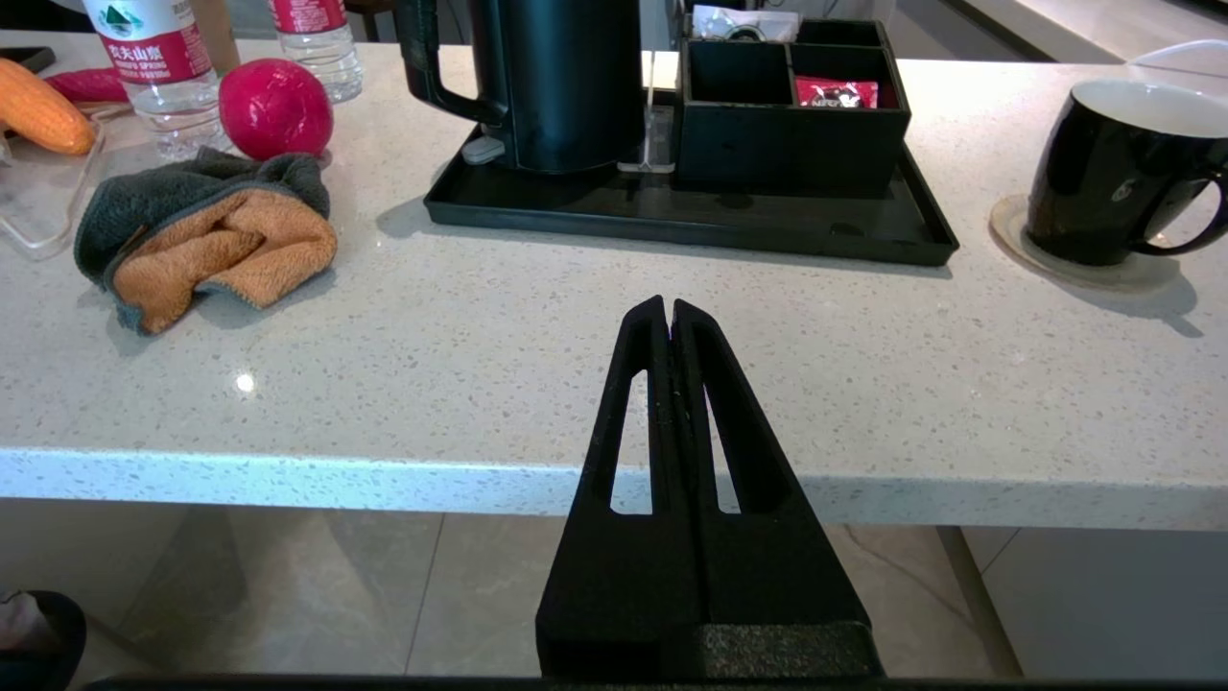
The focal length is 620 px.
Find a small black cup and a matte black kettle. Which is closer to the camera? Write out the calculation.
Small black cup: pixel (1113, 178), depth ~ 37.0 cm
Matte black kettle: pixel (566, 82), depth ~ 43.7 cm
Compare the depths: 37.0 < 43.7
Closer: small black cup
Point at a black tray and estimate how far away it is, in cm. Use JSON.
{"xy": [692, 216], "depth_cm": 45.1}
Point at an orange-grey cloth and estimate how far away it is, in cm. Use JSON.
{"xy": [210, 235], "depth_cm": 37.5}
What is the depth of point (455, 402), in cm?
31.8
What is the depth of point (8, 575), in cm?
108.6
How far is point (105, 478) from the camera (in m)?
0.302
